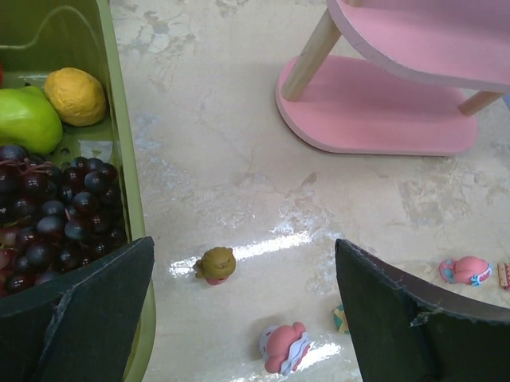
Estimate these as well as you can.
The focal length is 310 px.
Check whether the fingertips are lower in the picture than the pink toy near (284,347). No.
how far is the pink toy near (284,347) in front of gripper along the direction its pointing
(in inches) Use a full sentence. Looking down the gripper's axis, the fingertips are behind the pink toy near (284,347) by 0.4 in.
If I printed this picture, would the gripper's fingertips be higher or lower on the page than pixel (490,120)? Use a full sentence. The gripper's fingertips are lower in the picture.
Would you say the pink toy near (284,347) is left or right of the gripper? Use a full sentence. Horizontally, the pink toy near (284,347) is offset from the gripper to the right.
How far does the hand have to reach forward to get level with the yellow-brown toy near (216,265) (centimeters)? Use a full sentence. In the pointing direction, the distance still to close between the jaws and the yellow-brown toy near (216,265) is 8.0 cm.
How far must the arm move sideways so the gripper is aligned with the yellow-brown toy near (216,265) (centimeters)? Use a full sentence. The lateral shift required before the jaws line up with the yellow-brown toy near (216,265) is 3.7 cm left.
